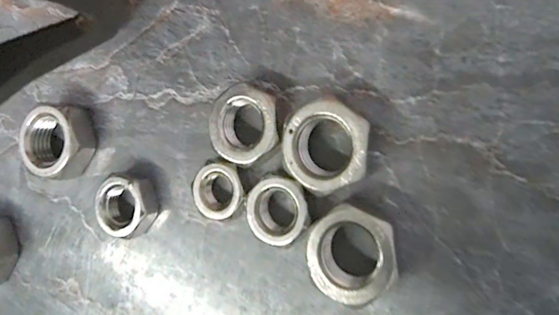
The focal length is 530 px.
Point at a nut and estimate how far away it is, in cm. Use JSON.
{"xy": [354, 263], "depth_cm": 14.8}
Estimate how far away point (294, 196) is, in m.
0.148
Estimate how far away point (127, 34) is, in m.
0.182
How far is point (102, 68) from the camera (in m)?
0.185
